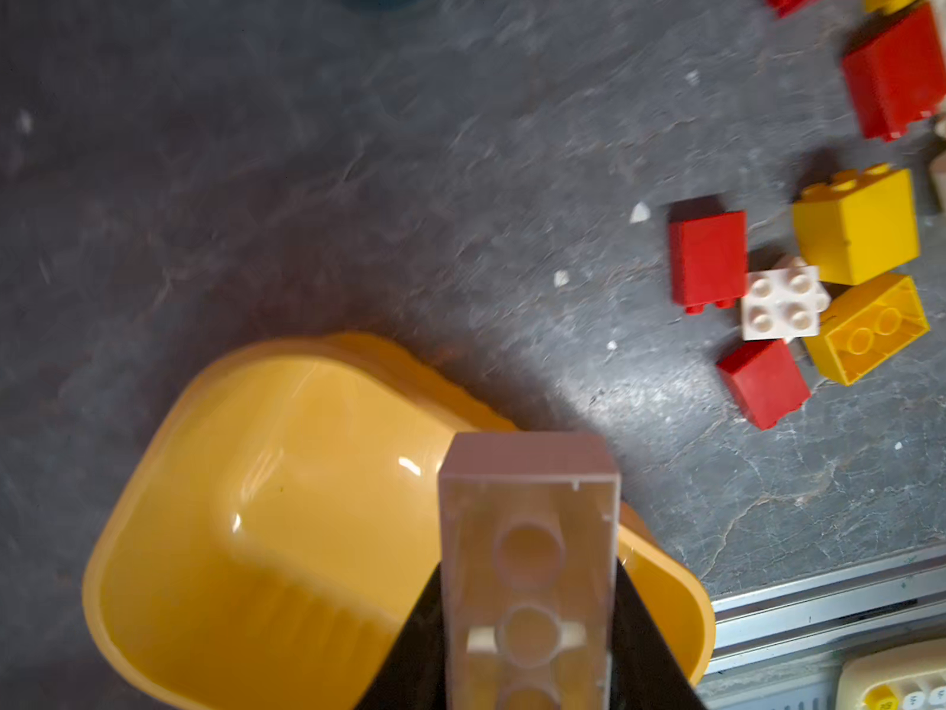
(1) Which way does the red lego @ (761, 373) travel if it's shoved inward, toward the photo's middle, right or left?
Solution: left
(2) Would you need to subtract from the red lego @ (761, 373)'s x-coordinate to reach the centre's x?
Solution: yes
